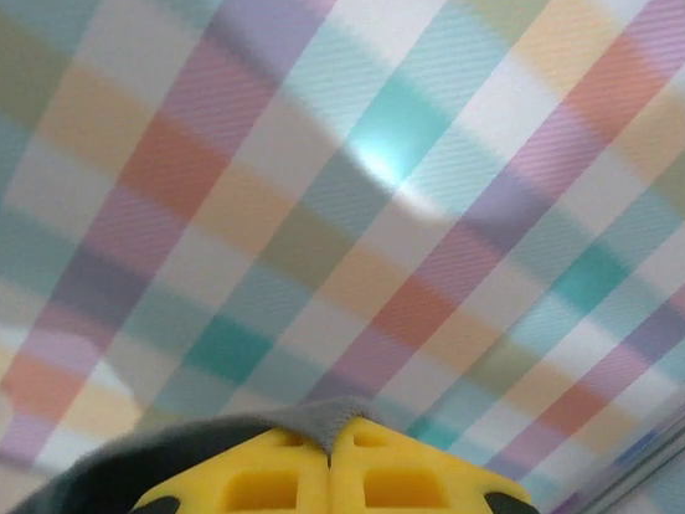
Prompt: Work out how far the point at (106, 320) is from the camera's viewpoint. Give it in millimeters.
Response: 579

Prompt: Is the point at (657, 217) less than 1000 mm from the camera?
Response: Yes

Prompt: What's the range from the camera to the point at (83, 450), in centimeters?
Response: 66.4

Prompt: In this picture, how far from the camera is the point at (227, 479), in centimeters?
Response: 7.0

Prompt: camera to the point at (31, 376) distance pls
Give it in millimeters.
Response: 597

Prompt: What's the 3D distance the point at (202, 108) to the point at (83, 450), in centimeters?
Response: 50.7

